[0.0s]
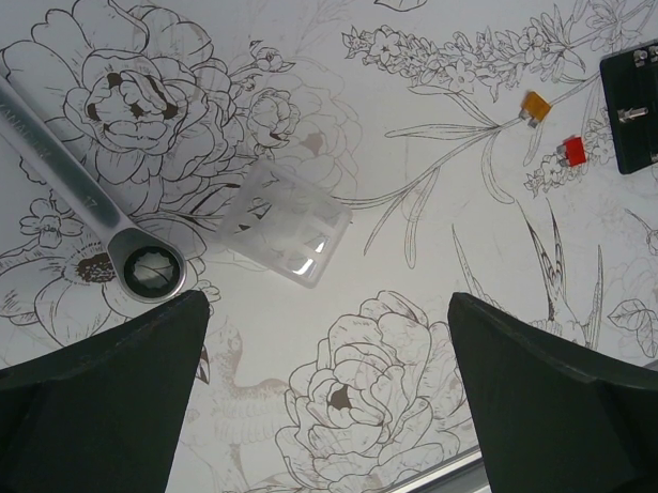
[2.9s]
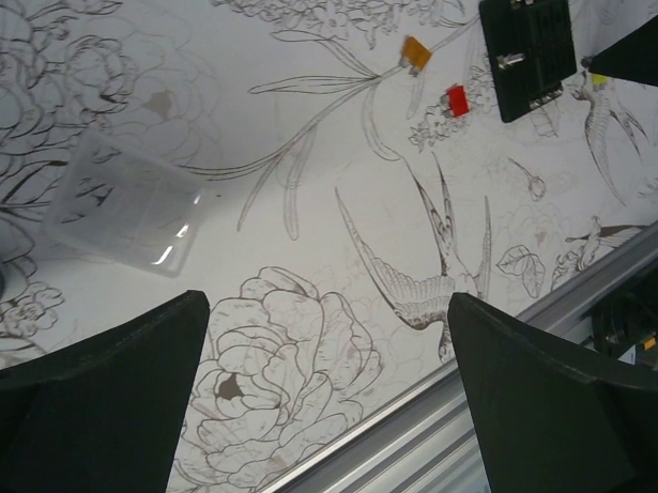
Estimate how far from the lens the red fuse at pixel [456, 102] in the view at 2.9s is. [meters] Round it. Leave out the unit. 0.28
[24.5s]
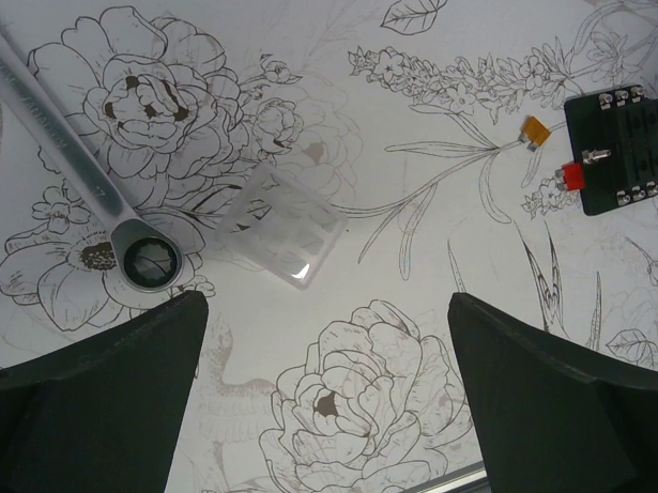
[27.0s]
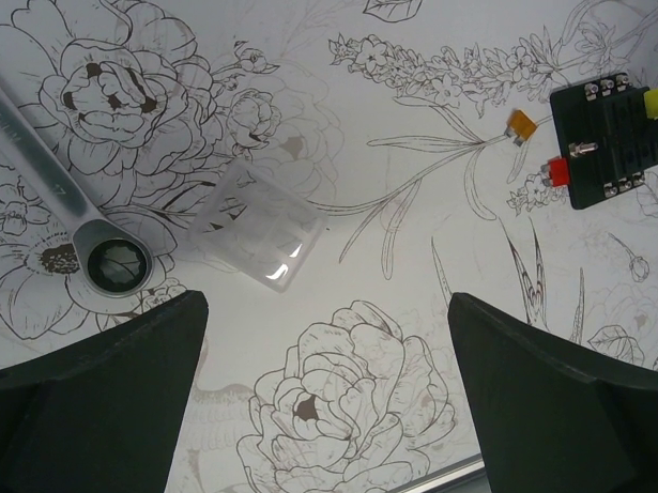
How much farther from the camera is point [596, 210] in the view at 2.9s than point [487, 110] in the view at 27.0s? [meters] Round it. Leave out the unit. 0.11
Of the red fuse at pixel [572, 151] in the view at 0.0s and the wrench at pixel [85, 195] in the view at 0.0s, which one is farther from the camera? red fuse
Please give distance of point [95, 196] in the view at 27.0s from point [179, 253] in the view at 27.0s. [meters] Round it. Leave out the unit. 0.05
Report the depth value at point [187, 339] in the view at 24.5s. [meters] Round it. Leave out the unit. 0.13
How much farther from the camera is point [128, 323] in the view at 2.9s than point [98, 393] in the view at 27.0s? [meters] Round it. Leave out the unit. 0.03
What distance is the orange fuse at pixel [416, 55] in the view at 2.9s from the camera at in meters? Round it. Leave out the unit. 0.26
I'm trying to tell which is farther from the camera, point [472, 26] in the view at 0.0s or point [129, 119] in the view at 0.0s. point [472, 26] in the view at 0.0s
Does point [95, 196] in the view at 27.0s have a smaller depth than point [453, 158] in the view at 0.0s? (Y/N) Y
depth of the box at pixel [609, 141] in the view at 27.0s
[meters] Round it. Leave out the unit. 0.28
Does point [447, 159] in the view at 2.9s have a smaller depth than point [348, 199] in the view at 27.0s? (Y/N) N
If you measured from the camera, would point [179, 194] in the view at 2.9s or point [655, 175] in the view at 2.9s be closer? point [179, 194] in the view at 2.9s
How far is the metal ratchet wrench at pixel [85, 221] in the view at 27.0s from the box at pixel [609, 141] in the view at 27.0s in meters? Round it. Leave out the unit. 0.33
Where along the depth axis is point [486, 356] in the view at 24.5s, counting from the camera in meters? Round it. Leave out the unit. 0.12
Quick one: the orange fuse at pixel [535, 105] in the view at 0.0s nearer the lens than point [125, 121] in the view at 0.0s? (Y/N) N
